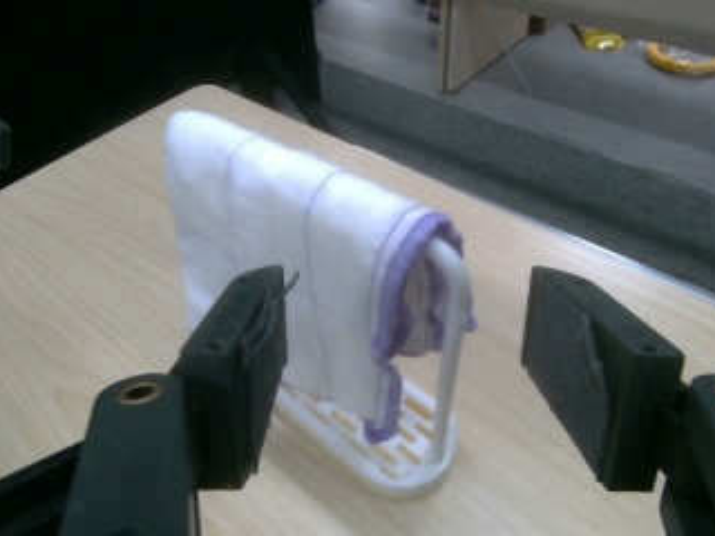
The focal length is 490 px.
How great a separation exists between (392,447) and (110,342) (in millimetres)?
236

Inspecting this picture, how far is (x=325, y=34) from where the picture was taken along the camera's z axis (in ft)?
7.163

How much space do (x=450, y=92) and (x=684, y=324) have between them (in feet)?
5.220

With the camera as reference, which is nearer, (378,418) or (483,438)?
(378,418)

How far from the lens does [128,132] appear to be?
1.890 ft

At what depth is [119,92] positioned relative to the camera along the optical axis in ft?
4.036

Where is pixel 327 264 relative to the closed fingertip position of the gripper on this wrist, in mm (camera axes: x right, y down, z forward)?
(-21, -8, 67)

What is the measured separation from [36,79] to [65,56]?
8.2 cm

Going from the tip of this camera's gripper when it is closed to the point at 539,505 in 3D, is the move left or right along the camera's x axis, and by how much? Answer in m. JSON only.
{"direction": "right", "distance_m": 0.096}

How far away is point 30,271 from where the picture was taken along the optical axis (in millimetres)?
438

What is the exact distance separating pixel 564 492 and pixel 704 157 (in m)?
1.566

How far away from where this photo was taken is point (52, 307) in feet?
1.341

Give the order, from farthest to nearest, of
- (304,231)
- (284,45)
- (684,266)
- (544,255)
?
(284,45), (684,266), (544,255), (304,231)

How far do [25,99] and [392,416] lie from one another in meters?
1.180

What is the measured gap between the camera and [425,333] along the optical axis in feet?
0.678

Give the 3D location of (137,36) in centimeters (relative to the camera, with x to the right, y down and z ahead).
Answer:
(-54.1, -57.0, 119.2)

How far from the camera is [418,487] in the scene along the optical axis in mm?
273

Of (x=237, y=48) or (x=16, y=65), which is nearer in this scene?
(x=16, y=65)

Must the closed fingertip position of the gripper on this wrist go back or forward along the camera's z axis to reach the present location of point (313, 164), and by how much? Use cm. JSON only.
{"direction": "forward", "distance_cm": 6.7}

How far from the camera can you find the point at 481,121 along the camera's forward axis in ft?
5.410

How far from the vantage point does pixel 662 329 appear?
1.152ft

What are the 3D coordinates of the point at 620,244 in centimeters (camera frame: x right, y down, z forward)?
(68.0, -6.0, 124.6)

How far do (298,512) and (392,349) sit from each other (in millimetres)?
158

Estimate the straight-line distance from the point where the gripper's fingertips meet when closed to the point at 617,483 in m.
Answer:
0.056

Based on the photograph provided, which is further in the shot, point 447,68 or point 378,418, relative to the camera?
point 447,68

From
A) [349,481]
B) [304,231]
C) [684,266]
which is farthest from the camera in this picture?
[684,266]

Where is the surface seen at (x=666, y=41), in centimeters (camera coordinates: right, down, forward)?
(82.3, -60.3, 127.4)
